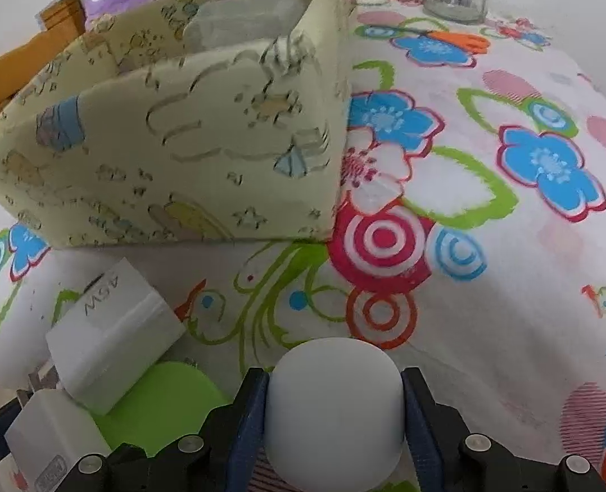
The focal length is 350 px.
<question>Is the bench at column 532, row 254 further back in the scene than the white rounded case at column 334, row 417?
1. No 2. Yes</question>
<answer>2</answer>
<question>Which is the closer of the two, point column 410, row 345 or point column 114, row 221?
1. point column 410, row 345 2. point column 114, row 221</question>
<answer>1</answer>
<question>Of point column 443, row 20 and point column 452, row 382, which sits deeper in the scene?
1. point column 443, row 20 2. point column 452, row 382</question>
<answer>1</answer>
